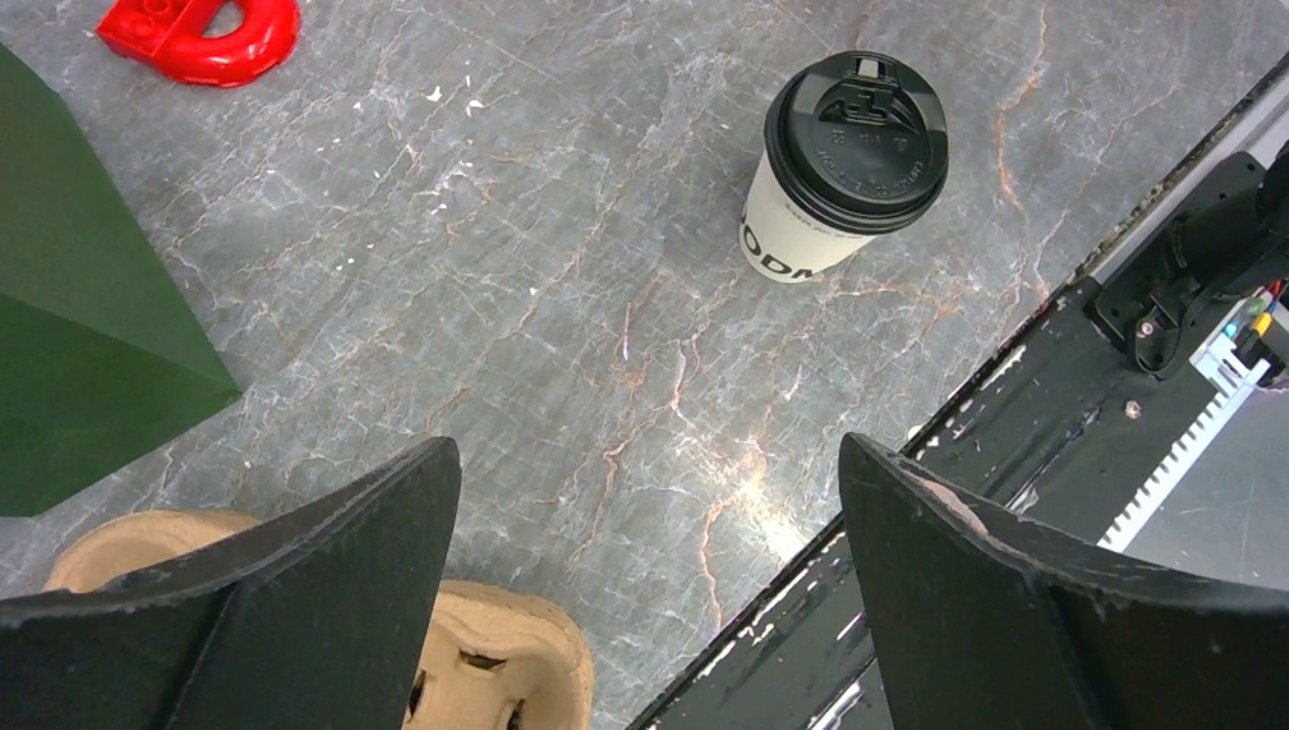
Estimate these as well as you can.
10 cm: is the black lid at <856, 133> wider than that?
no

